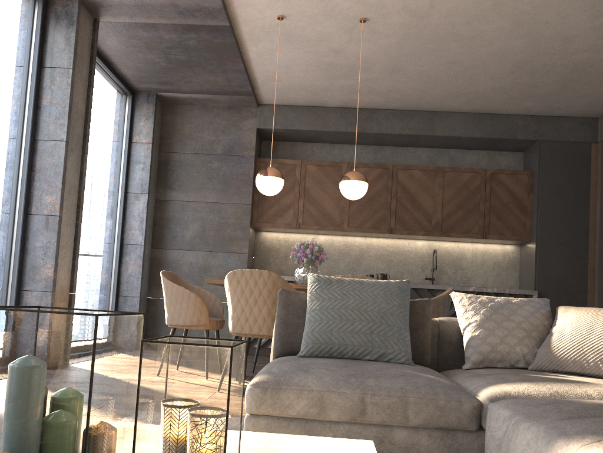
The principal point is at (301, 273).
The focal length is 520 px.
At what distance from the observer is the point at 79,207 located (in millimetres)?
4446

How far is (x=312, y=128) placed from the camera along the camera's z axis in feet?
20.8

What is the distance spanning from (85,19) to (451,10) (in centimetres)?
305

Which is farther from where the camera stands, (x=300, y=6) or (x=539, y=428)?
(x=300, y=6)

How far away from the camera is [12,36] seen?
386cm

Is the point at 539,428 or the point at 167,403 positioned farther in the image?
the point at 539,428

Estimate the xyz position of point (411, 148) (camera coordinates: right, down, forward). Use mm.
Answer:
(1435, -1626, 6759)

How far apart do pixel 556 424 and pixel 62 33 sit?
177 inches

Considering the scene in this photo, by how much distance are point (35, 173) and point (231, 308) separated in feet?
6.64

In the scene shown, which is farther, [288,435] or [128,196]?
[128,196]

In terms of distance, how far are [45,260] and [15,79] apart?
4.51 ft

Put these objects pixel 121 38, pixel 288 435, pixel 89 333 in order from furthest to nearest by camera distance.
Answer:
pixel 121 38
pixel 288 435
pixel 89 333

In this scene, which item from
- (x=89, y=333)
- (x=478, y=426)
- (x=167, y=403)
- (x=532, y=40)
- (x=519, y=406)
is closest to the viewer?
(x=89, y=333)

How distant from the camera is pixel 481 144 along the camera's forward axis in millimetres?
6501

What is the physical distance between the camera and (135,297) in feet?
19.6

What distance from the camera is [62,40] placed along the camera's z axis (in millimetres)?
4197

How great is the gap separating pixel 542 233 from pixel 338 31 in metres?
3.36

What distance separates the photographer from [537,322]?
251cm

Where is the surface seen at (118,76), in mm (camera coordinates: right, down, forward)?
(-1993, -2140, 5651)

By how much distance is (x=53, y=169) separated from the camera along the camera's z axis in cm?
413

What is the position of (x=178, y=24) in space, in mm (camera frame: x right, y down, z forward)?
(-1079, -2191, 4568)

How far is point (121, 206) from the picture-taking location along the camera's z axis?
5.99 metres

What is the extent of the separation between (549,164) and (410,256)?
6.34ft
